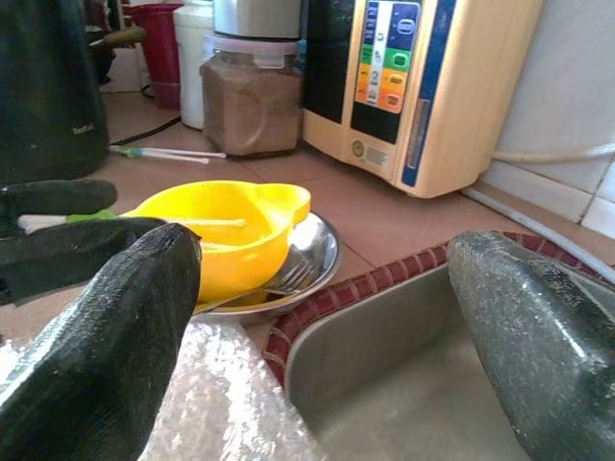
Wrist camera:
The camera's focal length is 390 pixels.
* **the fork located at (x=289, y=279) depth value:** 28cm
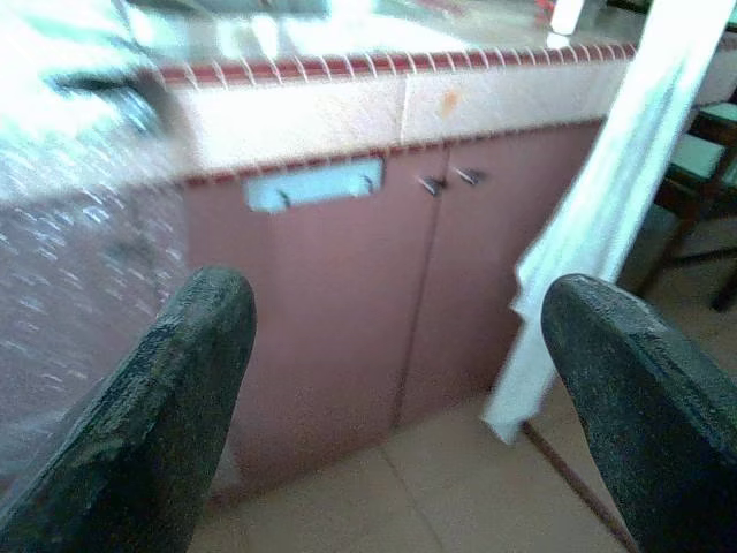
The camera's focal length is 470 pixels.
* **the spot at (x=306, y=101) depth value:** 38cm
